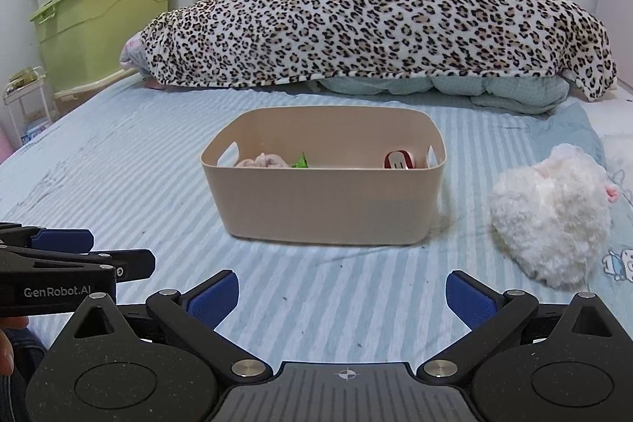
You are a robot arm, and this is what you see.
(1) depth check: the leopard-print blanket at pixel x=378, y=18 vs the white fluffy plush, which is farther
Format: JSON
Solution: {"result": "leopard-print blanket"}
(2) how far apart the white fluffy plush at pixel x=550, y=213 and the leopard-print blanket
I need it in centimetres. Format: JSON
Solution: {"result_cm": 62}
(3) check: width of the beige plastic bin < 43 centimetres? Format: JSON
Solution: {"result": true}
